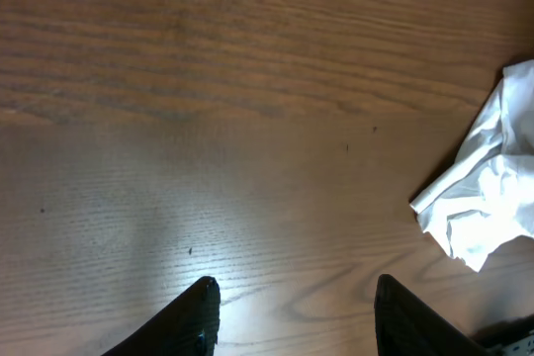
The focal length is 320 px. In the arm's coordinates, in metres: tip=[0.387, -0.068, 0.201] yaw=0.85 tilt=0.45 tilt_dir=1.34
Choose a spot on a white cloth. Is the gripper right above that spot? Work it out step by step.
White cloth: at (515, 192)
Where the gripper would land: (194, 161)
Offset right in the picture ≈ 0.362 m
Offset up in the picture ≈ -0.051 m
Picture right, in the arm's axes = (cos(yaw), sin(yaw)) = (cos(0.85), sin(0.85)) = (0.660, 0.751)
Picture up, in the arm's axes = (-sin(yaw), cos(yaw)) = (-0.751, 0.660)
Move = offset right * picture right + offset up * picture up = 0.362 * (0.660, 0.751) + (-0.051) * (-0.751, 0.660) = (0.277, 0.238) m
Goal = tip + move = (0.387, -0.068) + (0.277, 0.238) = (0.664, 0.170) m
Length of the move = sqrt(0.277^2 + 0.238^2) = 0.365 m
Lined up (within 0.02 m)? 0.365 >= 0.02, so no
